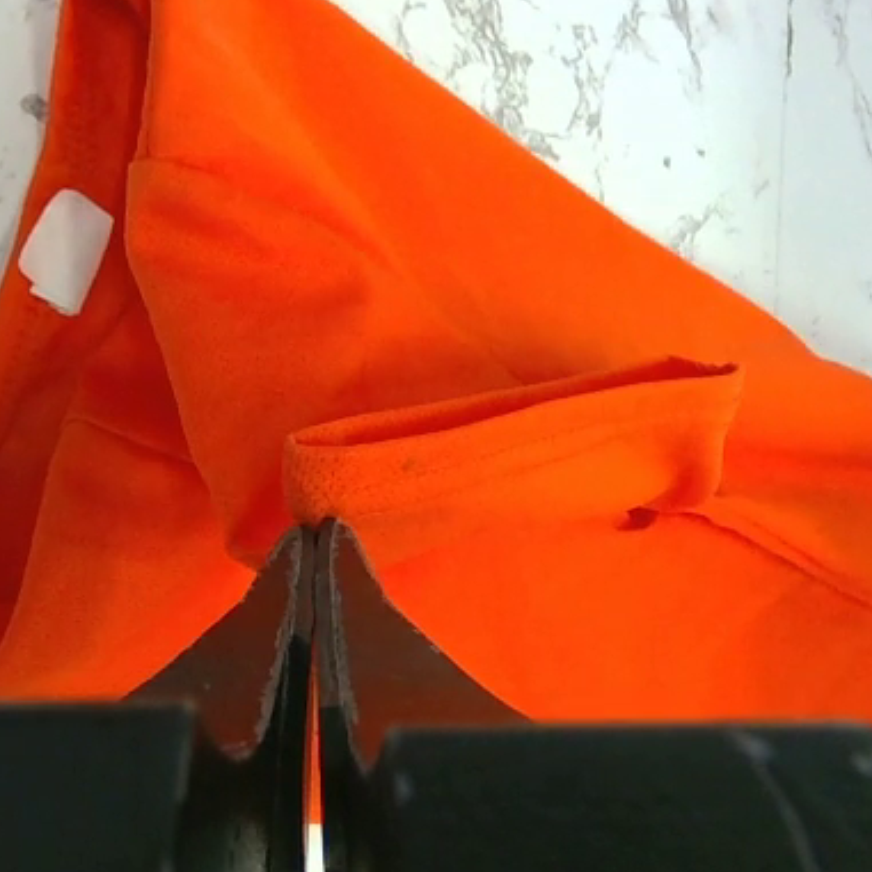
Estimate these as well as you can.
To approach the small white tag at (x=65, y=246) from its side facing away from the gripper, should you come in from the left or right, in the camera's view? left
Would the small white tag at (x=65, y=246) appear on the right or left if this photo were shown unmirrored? left
